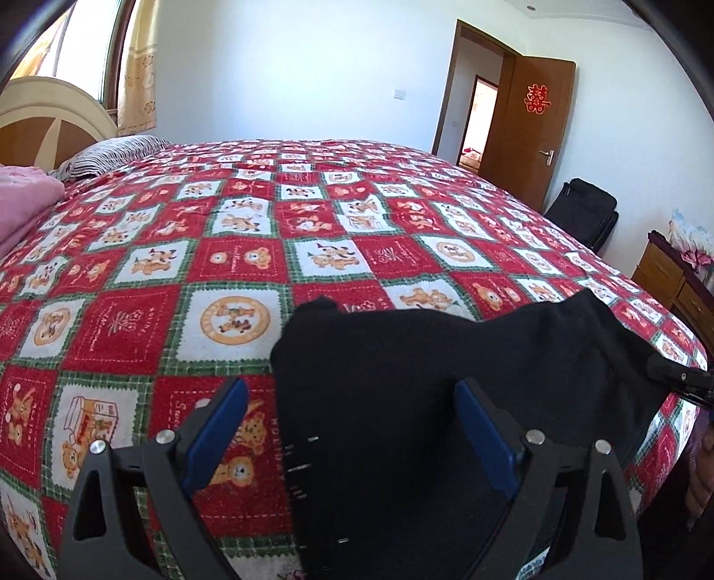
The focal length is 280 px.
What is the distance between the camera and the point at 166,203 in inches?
14.39

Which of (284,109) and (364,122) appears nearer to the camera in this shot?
(284,109)

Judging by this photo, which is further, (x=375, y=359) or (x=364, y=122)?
(x=364, y=122)

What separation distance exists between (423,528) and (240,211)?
400 millimetres

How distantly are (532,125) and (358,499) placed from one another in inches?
119.42

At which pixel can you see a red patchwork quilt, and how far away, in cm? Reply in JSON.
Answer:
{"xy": [223, 268], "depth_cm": 23.8}

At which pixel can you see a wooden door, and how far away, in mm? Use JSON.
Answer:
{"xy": [531, 130], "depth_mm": 1792}

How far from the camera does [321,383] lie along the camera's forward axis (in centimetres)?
13.2

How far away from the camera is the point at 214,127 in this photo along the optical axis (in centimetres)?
167.4

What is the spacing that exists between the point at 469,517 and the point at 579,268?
559mm

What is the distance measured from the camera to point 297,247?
0.299 m

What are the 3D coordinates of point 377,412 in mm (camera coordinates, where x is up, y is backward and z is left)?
(-51, -122, -14)

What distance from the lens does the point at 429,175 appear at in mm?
807

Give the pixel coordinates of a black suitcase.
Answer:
[585,214]

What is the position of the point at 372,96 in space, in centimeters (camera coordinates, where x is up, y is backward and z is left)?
(177.0, -182.4, -20.5)

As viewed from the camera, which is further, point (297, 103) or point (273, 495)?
point (297, 103)

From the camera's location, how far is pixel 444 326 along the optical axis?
16.1 cm

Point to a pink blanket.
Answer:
[22,205]

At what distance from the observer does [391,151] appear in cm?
115.4

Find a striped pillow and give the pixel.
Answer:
(112, 154)

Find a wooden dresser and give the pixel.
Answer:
[670,277]

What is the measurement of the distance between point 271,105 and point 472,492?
2.422 m

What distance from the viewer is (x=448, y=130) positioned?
11.514ft
